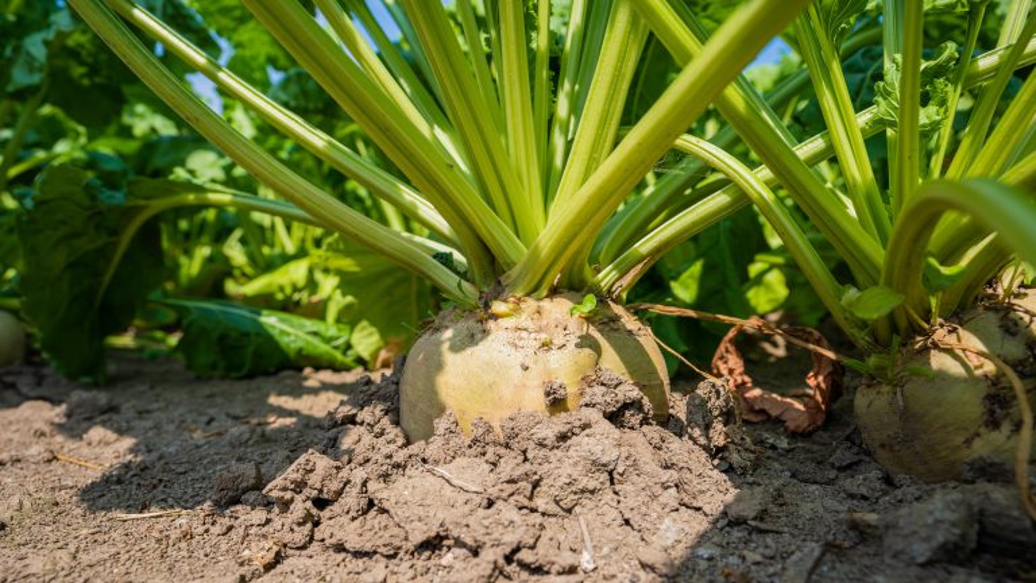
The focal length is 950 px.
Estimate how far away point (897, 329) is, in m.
0.38
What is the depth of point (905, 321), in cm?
37.0
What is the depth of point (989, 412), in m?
0.35
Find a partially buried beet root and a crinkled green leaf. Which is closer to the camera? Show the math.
Partially buried beet root: at (524, 362), depth: about 38.9 cm
Crinkled green leaf: at (82, 266), depth: about 67.7 cm
Compare the depths: 38.9 < 67.7
Answer: partially buried beet root
